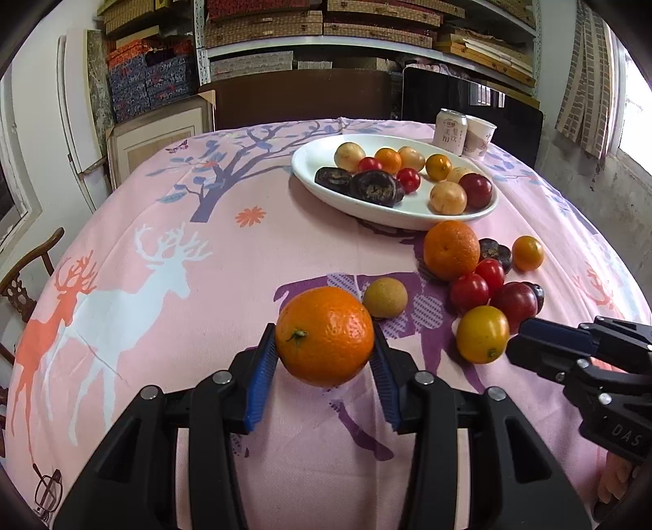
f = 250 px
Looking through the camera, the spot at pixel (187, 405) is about 0.066 metres away.
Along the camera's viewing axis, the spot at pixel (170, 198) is 0.285 metres out.
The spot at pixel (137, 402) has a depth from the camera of 0.056 metres.
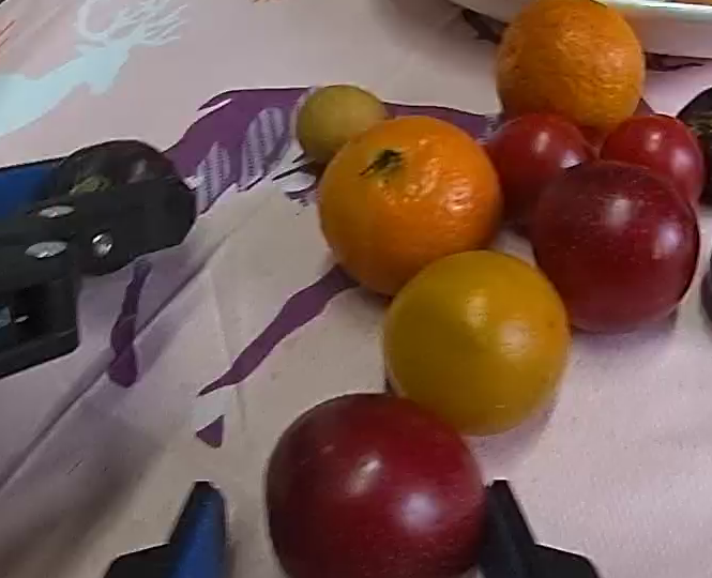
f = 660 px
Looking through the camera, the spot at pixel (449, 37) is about 0.248 metres away.
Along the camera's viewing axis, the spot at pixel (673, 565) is 0.109 metres out.
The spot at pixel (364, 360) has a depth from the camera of 0.157 metres.
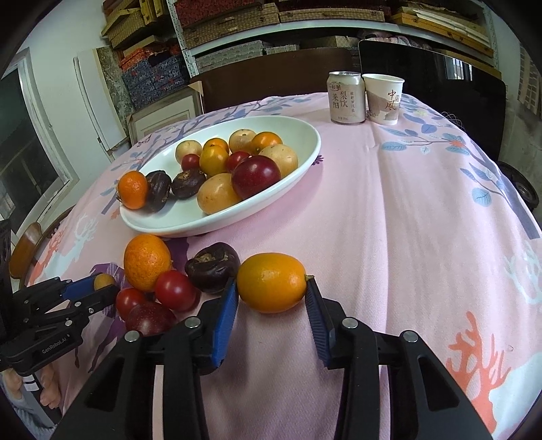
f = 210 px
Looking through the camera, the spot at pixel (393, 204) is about 0.162 metres away.
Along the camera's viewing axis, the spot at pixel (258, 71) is 0.846 metres out.
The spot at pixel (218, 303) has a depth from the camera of 0.091 metres.
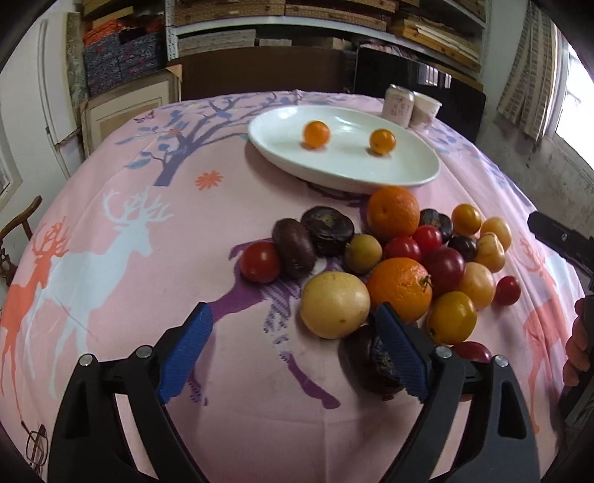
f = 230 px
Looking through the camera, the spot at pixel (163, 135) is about 0.325 metres away.
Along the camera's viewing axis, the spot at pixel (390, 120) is 0.399 metres out.
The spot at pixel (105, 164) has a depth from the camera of 0.254 metres.
